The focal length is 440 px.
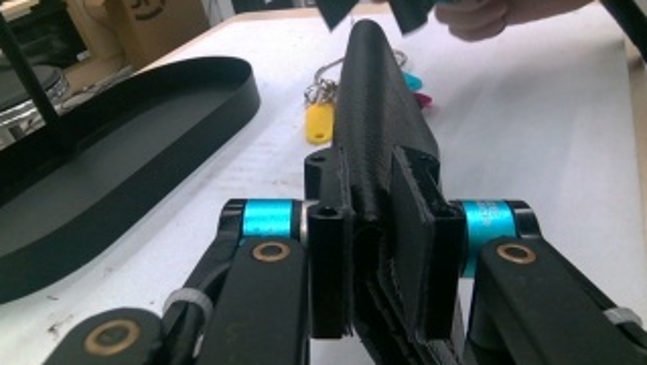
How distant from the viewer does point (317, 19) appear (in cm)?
59.2

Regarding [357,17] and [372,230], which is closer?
[372,230]

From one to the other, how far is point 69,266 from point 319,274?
22.9 cm

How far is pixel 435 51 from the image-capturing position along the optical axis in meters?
0.426

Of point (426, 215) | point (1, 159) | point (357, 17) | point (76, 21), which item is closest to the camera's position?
point (426, 215)

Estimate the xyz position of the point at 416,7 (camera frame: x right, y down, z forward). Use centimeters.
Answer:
(4.9, -9.1, 22.6)

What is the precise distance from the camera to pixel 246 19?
2.377ft

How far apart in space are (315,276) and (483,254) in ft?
0.099

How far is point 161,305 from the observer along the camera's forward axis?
8.76 inches

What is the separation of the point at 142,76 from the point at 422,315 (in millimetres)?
434

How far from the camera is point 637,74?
12.66 inches

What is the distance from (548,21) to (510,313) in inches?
18.40

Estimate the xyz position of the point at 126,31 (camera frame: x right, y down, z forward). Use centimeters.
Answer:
(-106.7, -82.2, 237.6)

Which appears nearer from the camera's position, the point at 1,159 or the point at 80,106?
the point at 1,159

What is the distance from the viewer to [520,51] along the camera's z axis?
391mm

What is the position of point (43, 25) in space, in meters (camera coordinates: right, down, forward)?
(-1.502, -0.845, 2.344)

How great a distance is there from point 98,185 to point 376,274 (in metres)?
0.305

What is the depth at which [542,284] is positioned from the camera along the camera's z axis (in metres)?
0.063

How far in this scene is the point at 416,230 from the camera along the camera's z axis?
81 mm

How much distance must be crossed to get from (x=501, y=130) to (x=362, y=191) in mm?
225

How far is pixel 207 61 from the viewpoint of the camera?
0.442m

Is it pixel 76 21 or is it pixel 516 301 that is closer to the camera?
pixel 516 301

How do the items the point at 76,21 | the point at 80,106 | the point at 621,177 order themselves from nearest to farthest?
the point at 621,177 → the point at 80,106 → the point at 76,21
